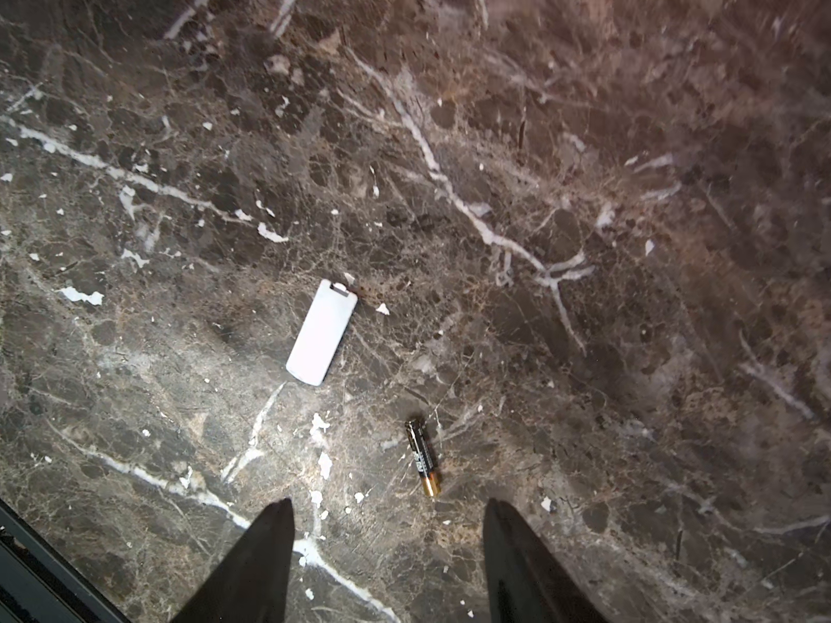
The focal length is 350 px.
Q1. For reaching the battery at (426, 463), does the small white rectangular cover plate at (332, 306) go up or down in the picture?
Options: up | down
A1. down

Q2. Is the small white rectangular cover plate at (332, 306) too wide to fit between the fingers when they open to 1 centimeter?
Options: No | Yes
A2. Yes

